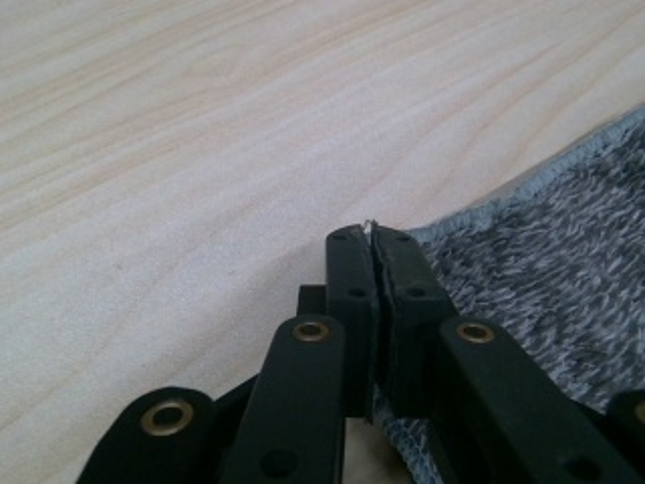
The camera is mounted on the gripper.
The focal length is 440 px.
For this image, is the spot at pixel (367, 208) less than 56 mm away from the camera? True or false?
false
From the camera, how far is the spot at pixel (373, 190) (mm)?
128 mm or so.
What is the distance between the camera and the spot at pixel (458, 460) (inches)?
That's 2.7 in.
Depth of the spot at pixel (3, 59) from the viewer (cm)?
Estimated at 13.9 cm.
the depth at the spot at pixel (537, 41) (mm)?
Roughly 152 mm from the viewpoint.
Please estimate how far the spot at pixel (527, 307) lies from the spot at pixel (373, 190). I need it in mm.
About 53 mm, straight-line.
